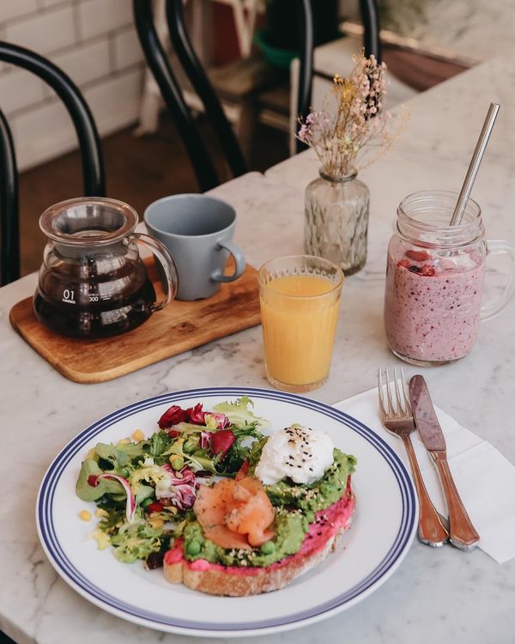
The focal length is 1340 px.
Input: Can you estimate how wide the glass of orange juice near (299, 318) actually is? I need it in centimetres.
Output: 6.1
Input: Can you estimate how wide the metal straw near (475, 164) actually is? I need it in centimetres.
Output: 0.7
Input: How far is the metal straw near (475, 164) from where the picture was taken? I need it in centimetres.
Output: 108.5
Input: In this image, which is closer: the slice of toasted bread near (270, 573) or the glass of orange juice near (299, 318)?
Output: slice of toasted bread
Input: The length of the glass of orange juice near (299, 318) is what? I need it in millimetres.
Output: 112
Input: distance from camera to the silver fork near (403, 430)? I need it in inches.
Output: 41.9
